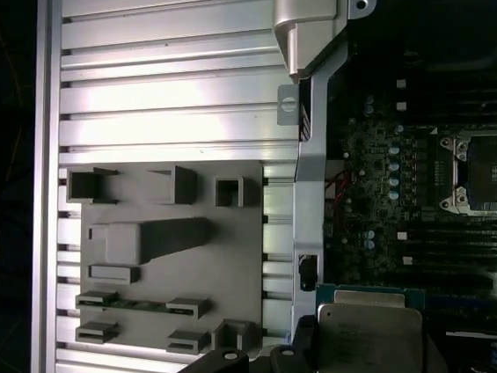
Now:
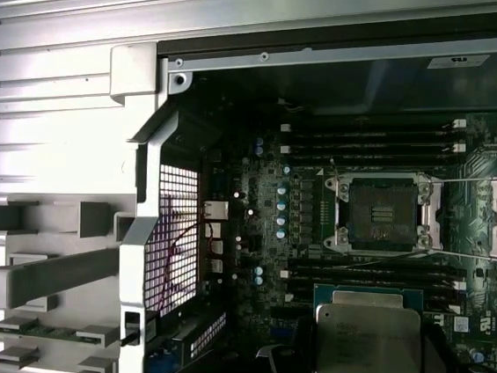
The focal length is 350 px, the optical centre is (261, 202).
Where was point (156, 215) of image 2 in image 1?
[324, 153]
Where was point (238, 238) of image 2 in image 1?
[349, 201]
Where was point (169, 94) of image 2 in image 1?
[348, 20]
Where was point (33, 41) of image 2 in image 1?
[108, 6]
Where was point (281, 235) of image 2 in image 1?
[395, 196]
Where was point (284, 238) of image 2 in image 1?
[396, 200]
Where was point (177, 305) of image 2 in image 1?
hidden
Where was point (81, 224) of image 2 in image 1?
[175, 189]
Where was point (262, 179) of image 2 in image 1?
[370, 139]
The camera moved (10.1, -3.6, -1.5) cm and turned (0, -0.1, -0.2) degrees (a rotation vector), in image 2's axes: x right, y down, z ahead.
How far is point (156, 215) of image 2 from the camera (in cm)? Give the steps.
In image 1: (324, 153)
Lens distortion: small
With the camera's turn undone = (324, 153) rotated by (0, 0.1, 0.2) degrees = (325, 153)
Shift in x = 325 - 156 = 169 px
Pixels from centre = 325 - 261 = 64 px
Depth = (focal length * move right - pixels from centre * move ahead) / shift = (350 * 10.1 - 64 * (-1.5)) / 169 = (3535 - (-96)) / 169 = 3631 / 169 = 21.5 cm
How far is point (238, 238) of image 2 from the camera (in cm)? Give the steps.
In image 1: (349, 201)
Lens distortion: small
With the camera's turn undone = (349, 201) rotated by (0, 0.1, 0.2) degrees = (350, 201)
Shift in x = 350 - 238 = 112 px
Pixels from centre = 350 - 261 = 89 px
Depth = (focal length * move right - pixels from centre * move ahead) / shift = (350 * 10.1 - 89 * (-1.5)) / 112 = (3535 - (-133.5)) / 112 = 3668.5 / 112 = 32.8 cm
